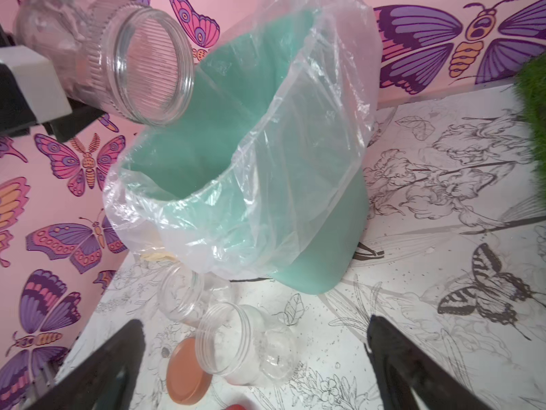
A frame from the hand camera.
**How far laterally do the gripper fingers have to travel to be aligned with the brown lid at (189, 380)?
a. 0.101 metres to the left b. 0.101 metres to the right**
a

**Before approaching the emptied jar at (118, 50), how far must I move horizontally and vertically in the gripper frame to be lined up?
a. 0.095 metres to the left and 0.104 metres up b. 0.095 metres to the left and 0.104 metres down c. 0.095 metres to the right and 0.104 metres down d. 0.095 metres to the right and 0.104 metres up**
a

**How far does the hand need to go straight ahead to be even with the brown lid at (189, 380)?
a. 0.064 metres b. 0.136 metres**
b

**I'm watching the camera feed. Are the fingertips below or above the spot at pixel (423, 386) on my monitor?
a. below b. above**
b

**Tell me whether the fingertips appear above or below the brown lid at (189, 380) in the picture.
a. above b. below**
a

